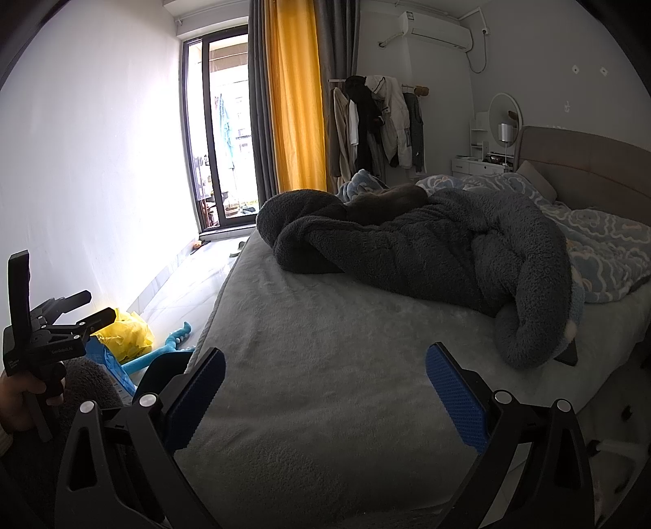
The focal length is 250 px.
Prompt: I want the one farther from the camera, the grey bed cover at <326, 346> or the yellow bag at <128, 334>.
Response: The yellow bag

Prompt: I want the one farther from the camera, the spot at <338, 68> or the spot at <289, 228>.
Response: The spot at <338, 68>

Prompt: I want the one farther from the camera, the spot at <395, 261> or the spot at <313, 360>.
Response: The spot at <395, 261>

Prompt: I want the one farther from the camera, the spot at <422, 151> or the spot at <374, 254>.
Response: The spot at <422, 151>

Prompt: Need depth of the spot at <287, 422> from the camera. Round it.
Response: 0.23 m

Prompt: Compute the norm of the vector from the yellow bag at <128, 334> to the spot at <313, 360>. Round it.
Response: 1.05 m

